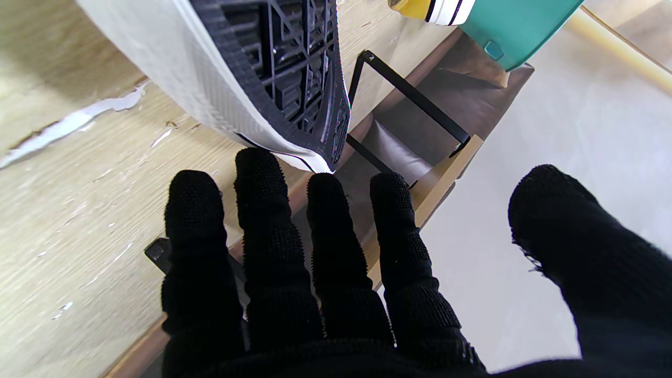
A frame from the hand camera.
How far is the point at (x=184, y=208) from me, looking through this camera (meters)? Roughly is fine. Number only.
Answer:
0.09
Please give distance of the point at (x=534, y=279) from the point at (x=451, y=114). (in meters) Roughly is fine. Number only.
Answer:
0.34
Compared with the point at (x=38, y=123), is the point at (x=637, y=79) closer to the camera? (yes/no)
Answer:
No.
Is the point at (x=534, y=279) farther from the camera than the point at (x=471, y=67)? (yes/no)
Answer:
No.
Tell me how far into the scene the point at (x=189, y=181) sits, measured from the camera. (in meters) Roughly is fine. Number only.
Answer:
0.09
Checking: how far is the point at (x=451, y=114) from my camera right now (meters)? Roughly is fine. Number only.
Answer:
0.60
